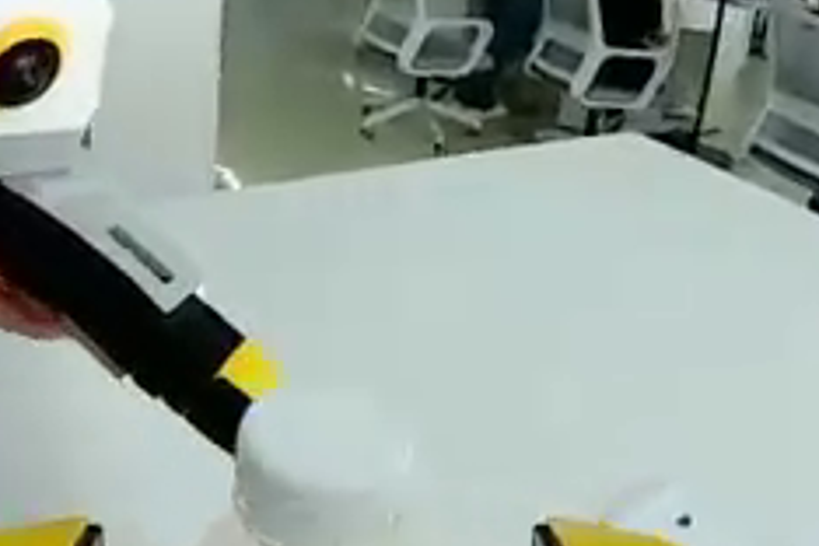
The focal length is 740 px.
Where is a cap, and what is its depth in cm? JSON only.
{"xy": [327, 463], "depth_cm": 12.5}
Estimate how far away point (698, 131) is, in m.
3.213
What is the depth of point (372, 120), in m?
3.374
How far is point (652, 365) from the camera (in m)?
0.449
